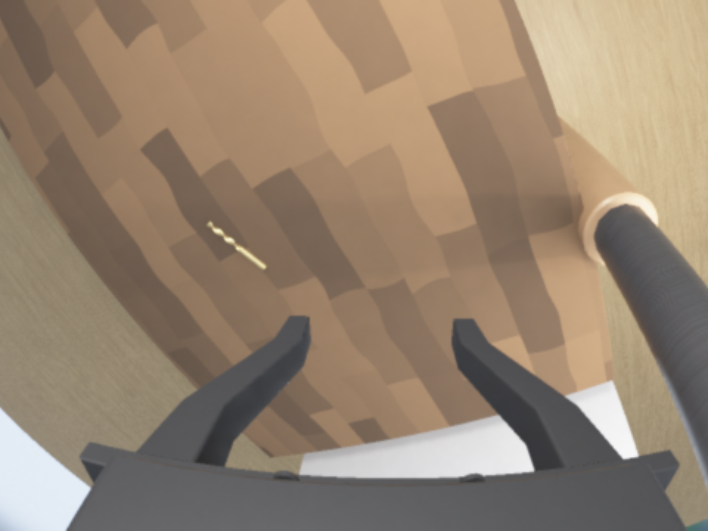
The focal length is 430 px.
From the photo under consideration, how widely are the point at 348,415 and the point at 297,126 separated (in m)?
0.438

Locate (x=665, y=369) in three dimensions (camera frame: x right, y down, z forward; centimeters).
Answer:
(21.0, 7.1, 22.8)

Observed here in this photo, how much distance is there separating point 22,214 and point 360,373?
6.539 feet

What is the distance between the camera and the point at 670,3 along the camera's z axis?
0.829 metres

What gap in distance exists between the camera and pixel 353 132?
39.1 centimetres

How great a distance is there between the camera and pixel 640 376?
1.626 metres

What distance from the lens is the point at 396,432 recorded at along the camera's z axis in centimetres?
64.4

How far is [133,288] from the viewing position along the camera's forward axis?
1.818 feet

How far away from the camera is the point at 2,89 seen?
0.405m

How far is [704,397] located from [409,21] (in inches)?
14.16

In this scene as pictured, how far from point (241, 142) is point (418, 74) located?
0.188 m

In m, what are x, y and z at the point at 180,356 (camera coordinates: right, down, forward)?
(-0.272, 0.140, 0.618)

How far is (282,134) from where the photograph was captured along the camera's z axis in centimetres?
40.3

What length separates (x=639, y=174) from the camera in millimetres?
1146

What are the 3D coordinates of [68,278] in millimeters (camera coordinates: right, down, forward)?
(-1437, 62, 1814)

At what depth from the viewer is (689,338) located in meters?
0.211

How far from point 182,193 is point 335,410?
1.274 ft

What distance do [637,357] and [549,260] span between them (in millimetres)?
1592
